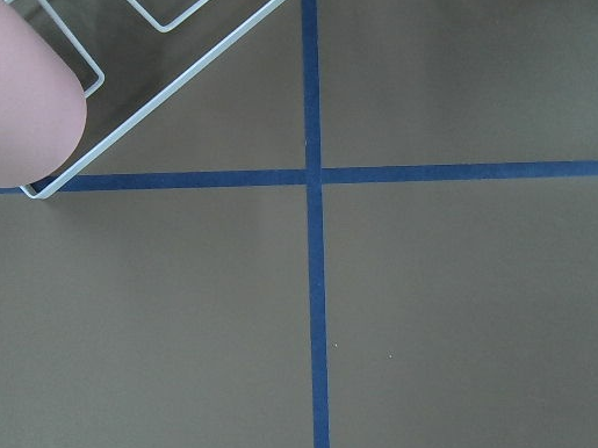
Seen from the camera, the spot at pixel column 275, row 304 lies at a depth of 33.9 cm.
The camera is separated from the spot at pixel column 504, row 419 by 34.8 cm.
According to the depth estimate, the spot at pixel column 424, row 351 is 34.4 cm from the camera.
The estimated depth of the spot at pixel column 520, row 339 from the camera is 34.7 cm.
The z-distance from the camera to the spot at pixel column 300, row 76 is 33.8 cm.
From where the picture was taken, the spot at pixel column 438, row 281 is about 34.4 cm away.
